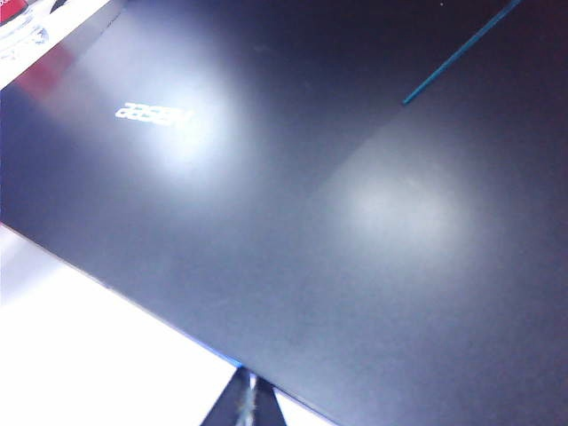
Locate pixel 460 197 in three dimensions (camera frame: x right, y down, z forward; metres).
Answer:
(0.045, -0.004, 0.106)

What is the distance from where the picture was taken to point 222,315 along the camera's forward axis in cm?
10.4

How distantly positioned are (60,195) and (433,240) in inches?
5.52

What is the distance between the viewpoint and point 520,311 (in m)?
0.085

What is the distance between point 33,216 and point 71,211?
1.9 cm

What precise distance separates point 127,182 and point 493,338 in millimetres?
129

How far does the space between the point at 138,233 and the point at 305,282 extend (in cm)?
6.2

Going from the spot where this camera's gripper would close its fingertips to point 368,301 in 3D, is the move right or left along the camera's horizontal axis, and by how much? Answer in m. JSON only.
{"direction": "right", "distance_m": 0.028}

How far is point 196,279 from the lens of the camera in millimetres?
114

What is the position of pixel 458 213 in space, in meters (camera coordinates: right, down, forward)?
(0.043, 0.000, 0.103)

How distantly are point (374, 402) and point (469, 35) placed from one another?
133mm

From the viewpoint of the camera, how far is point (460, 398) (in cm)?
7.7

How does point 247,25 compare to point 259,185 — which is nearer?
point 259,185

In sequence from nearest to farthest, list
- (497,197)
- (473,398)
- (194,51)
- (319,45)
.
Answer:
1. (473,398)
2. (497,197)
3. (319,45)
4. (194,51)

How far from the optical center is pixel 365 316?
0.093 metres

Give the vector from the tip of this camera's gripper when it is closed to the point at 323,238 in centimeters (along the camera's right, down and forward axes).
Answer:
(1.8, -3.0, 1.4)

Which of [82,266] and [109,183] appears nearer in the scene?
[82,266]

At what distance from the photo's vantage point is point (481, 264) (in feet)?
0.307

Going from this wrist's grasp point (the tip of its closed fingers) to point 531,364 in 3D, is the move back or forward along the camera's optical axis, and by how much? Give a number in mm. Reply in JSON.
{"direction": "back", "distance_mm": 18}

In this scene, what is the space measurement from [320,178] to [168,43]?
14.5 cm

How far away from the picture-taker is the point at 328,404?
0.271ft

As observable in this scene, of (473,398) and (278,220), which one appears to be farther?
(278,220)

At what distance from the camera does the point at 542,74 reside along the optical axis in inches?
4.94

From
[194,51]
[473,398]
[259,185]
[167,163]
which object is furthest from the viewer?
[194,51]

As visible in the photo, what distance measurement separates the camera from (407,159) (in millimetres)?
119

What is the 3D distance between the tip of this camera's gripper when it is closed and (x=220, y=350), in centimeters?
0.9

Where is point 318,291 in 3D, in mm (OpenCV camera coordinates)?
(7, 20, 100)
